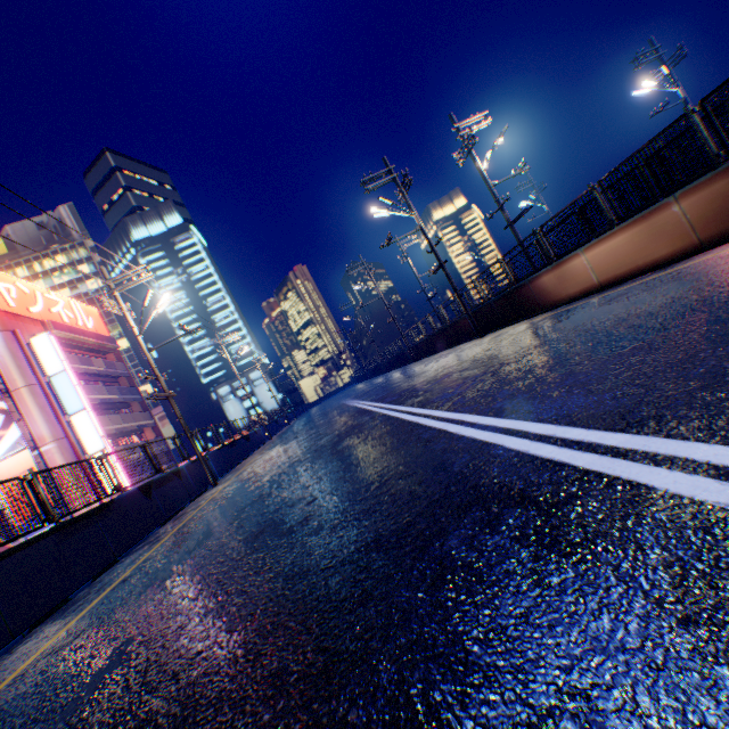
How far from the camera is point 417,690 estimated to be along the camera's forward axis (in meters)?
1.31

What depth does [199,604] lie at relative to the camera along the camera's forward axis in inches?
126

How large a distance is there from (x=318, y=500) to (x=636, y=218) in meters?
9.51

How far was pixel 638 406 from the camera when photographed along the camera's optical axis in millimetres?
2531

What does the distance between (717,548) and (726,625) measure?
319 mm

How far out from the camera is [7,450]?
2514cm

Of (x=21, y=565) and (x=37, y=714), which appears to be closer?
(x=37, y=714)

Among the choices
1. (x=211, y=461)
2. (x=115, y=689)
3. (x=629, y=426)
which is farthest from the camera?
(x=211, y=461)

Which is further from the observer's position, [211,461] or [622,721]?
[211,461]

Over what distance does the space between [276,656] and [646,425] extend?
2509 mm

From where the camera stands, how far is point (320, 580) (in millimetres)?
2484

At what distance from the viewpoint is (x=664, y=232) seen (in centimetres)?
812

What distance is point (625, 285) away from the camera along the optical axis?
8.83 meters

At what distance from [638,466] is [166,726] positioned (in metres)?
2.75

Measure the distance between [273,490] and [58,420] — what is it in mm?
29627

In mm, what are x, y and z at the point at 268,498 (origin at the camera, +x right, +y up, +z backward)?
(-1660, -2308, -6285)

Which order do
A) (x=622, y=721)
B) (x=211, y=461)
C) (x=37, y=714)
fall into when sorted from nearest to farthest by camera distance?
(x=622, y=721) → (x=37, y=714) → (x=211, y=461)

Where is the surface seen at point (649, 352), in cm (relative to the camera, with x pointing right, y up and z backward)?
(270, 11, -345)

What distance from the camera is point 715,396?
2141mm

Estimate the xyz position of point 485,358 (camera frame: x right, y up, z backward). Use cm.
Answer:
(308, 16, -927)

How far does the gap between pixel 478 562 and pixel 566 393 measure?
7.64 feet

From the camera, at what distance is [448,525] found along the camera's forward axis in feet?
7.57

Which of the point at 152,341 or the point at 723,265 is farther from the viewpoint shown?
the point at 152,341
